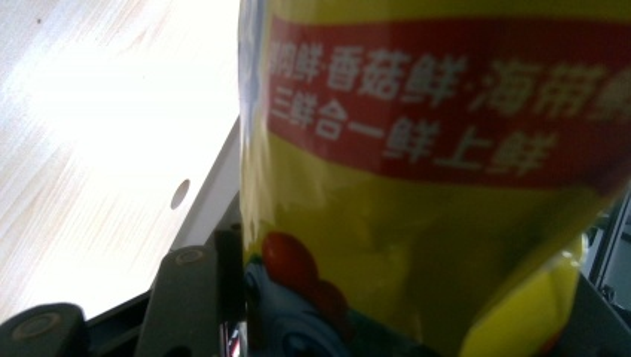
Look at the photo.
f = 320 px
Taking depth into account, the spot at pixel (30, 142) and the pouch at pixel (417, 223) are 229mm apart.
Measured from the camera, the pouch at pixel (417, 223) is 53mm away.
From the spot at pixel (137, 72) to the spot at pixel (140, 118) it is 47mm.
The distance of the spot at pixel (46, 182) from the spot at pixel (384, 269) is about 248mm.
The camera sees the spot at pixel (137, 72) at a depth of 252mm.
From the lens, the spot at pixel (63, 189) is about 231mm away.
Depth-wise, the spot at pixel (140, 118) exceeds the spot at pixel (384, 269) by 229mm.
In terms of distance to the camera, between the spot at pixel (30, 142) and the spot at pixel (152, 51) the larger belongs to the spot at pixel (152, 51).
